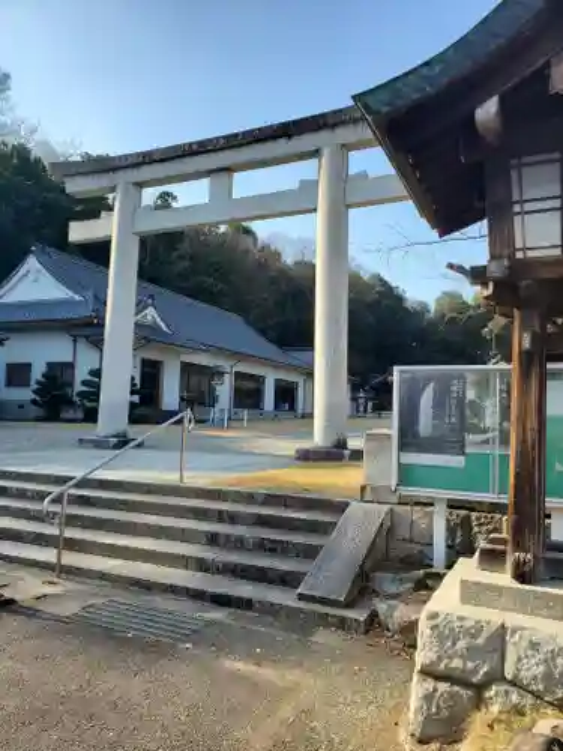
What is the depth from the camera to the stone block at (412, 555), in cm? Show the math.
Edge pixels: (387, 552), (432, 557)
Physical size parallel to the image plane ≈ 36.6 cm
Size in the image = sqrt((432 - 387)^2 + (557 - 552)^2) = 45 px
Focal length ≈ 590 px
Depth = focal length * physical size / size in the image = 590 * 36.6 / 45 = 479.9 cm
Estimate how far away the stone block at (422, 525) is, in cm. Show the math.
Edge pixels: (422, 506), (422, 544)
Physical size parallel to the image plane ≈ 31.1 cm
Size in the image = 544 - 506 = 38 px
Depth = focal length * physical size / size in the image = 590 * 31.1 / 38 = 482.9 cm
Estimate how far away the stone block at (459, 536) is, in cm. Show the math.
Edge pixels: (459, 511), (462, 556)
Physical size parallel to the image plane ≈ 35.7 cm
Size in the image = sqrt((462 - 459)^2 + (556 - 511)^2) = 45 px
Depth = focal length * physical size / size in the image = 590 * 35.7 / 45 = 468.1 cm
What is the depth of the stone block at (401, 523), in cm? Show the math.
Edge pixels: (402, 505), (400, 540)
Physical size parallel to the image plane ≈ 29.6 cm
Size in the image = sqrt((402 - 400)^2 + (540 - 505)^2) = 35 px
Depth = focal length * physical size / size in the image = 590 * 29.6 / 35 = 499.0 cm
